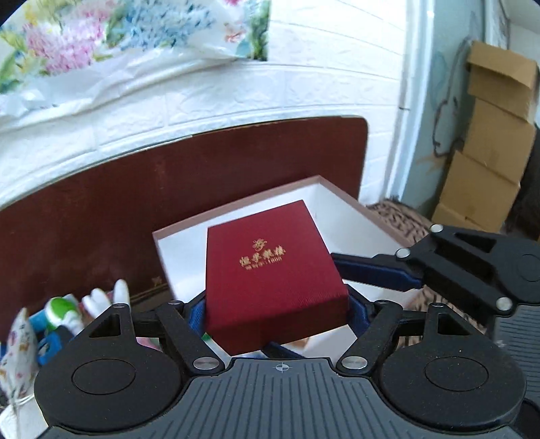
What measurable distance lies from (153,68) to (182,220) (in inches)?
8.39

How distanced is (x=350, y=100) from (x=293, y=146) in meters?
0.204

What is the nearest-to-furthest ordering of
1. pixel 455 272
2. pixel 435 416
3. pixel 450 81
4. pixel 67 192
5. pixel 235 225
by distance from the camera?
pixel 435 416
pixel 455 272
pixel 235 225
pixel 67 192
pixel 450 81

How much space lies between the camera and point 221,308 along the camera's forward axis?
0.114m

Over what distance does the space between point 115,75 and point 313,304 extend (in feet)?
0.993

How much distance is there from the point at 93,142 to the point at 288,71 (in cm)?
31.9

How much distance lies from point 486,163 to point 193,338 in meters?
1.233

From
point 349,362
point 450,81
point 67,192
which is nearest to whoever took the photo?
point 349,362

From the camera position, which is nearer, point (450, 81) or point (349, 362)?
point (349, 362)

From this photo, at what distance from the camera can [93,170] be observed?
0.242 m

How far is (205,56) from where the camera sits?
0.248 meters

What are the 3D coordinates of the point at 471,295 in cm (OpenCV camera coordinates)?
(8.5, 3.0, 8.5)

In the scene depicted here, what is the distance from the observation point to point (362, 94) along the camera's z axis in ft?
1.607

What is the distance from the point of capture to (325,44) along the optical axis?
36.8 cm

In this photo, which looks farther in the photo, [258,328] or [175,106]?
[175,106]

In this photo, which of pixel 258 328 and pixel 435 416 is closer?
pixel 435 416

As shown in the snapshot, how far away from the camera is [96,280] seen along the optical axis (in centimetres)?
30.8

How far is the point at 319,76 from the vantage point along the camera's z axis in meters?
0.401

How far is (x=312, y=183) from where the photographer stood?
45.2cm

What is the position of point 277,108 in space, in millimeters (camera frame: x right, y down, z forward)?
(-3, -204, 393)

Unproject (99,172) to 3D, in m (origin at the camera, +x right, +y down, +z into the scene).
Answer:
(-0.223, -0.071, 0.248)

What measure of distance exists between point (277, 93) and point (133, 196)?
0.904ft

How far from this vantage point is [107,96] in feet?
0.700
